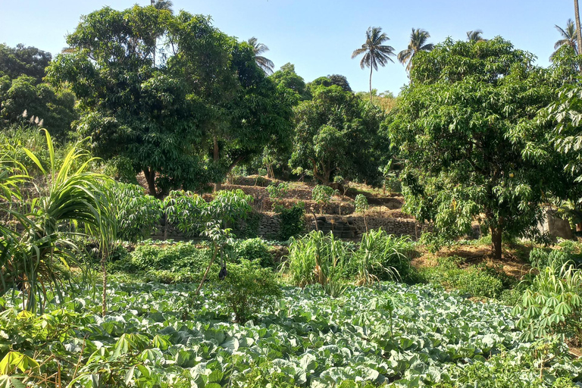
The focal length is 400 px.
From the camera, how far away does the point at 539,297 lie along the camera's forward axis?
361 cm

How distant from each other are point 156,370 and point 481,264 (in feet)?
25.4

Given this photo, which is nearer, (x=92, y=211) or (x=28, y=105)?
(x=92, y=211)

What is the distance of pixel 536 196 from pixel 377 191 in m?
16.2

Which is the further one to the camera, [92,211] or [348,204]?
[348,204]

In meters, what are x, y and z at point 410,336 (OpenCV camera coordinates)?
(1.10, 1.31, 3.68)

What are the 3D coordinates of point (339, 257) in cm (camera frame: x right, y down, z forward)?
(81, 107, 672)

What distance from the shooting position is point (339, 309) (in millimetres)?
4531

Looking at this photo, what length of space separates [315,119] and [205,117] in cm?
1023

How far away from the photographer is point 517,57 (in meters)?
8.53

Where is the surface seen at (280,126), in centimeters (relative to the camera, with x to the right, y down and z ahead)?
(-35, -230, 1370)

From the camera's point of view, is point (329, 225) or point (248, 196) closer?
point (248, 196)

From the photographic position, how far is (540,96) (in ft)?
23.7

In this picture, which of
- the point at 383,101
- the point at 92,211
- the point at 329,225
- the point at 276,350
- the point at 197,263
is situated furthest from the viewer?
the point at 383,101

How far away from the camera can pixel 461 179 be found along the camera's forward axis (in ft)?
25.7

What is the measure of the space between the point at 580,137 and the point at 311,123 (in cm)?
1685

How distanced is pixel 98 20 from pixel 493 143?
10701mm

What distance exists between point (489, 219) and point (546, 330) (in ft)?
15.6

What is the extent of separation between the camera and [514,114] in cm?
723

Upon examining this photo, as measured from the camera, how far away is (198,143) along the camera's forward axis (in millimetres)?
12586

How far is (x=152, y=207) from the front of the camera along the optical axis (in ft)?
18.7

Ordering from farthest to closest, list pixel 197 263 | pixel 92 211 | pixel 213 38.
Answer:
1. pixel 213 38
2. pixel 197 263
3. pixel 92 211

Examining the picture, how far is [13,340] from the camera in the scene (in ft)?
5.90
